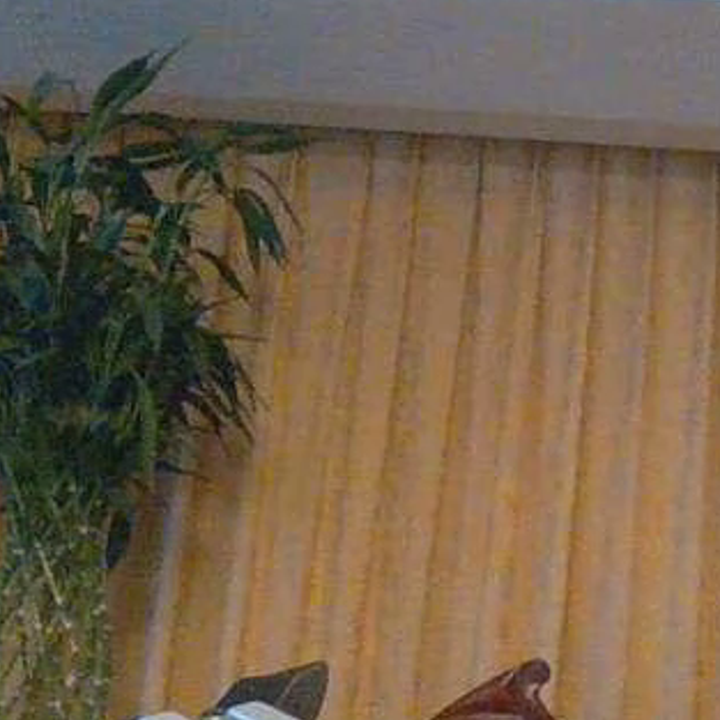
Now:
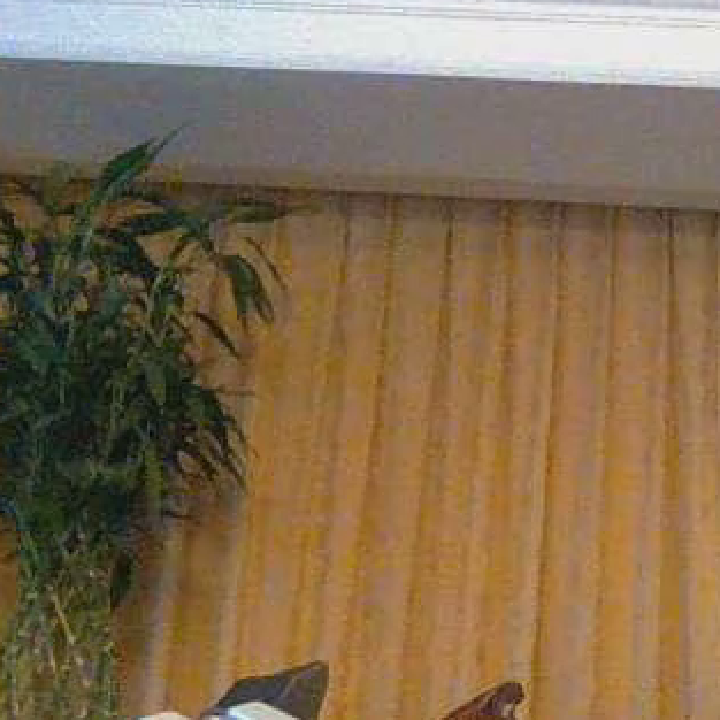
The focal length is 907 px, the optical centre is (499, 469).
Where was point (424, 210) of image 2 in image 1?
[452, 151]
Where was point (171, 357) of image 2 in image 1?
[172, 297]
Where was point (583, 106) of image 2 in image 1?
[631, 27]
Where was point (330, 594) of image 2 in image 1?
[343, 561]
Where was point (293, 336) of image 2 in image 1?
[309, 284]
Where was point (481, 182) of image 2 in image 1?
[516, 119]
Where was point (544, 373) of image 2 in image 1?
[578, 329]
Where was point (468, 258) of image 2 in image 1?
[499, 204]
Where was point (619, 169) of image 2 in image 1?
[668, 103]
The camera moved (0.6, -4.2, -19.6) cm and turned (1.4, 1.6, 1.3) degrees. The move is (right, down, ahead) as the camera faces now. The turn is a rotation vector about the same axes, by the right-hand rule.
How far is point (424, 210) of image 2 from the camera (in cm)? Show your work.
Match in image 1: (452, 151)
Lens distortion: small
With the camera's turn undone = (452, 151) rotated by (-1.4, -1.6, -1.3) degrees = (420, 177)
Shift in y = 177 - 210 = -33 px
Pixels from centre = 177 - 469 = -292 px
Depth = (focal length · move down - pixels from centre · move ahead) / shift = (907 · (-4.2) - (-292) · (-19.6)) / (-33) = (-3809.4 - 5723.2) / (-33) = -9532.6 / (-33) = 288.9 cm
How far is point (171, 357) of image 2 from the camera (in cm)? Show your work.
Match in image 1: (172, 297)
Lens distortion: small
With the camera's turn undone = (172, 297) rotated by (-1.4, -1.6, -1.3) degrees = (141, 326)
Shift in y = 326 - 357 = -31 px
Pixels from centre = 326 - 469 = -143 px
Depth = (focal length · move down - pixels from centre · move ahead) / shift = (907 · (-4.2) - (-143) · (-19.6)) / (-31) = (-3809.4 - 2802.8) / (-31) = -6612.2 / (-31) = 213.3 cm
